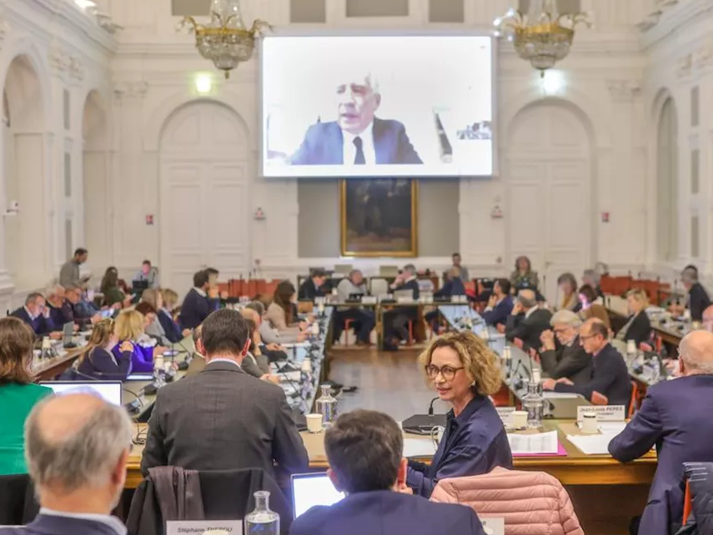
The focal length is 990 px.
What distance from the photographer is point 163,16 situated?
1837 centimetres

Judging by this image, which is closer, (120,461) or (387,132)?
(120,461)

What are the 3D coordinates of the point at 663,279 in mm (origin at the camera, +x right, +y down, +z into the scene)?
(5446, 207, 17494)

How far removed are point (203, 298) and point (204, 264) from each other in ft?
21.6

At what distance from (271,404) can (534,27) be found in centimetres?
962

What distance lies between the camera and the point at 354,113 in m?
17.9

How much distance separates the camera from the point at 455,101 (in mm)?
17929

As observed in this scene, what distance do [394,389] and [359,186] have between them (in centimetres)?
757

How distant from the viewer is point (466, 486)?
3.36 meters

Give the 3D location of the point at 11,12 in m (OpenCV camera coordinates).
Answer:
(-4.48, -3.30, 12.92)

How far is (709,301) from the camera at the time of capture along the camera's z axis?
41.5 feet

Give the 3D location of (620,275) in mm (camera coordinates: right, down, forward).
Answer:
(4859, 153, 18192)

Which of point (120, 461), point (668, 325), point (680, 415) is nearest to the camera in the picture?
point (120, 461)

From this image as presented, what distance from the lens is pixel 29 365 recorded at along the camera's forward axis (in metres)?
4.19

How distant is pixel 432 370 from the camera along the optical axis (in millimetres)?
3997

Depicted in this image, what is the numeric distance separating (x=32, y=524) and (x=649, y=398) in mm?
3123

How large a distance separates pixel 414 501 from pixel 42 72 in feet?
43.6

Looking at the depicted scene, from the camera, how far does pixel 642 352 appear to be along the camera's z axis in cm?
840

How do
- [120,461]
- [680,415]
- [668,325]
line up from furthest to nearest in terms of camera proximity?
[668,325] > [680,415] > [120,461]

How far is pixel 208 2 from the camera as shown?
18400mm

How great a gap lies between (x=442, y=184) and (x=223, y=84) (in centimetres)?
448

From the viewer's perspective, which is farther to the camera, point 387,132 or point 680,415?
point 387,132
